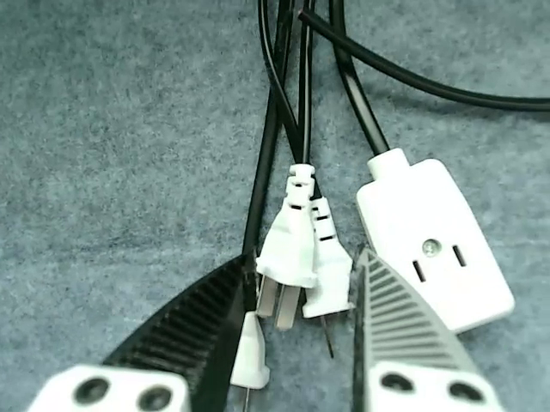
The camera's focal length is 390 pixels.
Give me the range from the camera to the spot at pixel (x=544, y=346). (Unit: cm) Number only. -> 12.2
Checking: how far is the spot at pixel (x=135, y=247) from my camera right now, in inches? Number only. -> 6.0
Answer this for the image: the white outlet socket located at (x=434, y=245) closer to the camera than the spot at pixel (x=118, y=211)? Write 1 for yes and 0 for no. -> 1
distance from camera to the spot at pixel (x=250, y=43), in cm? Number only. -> 14.7
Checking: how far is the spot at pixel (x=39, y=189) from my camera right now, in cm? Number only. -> 16.1
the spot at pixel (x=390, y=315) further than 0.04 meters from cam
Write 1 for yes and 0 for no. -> 1
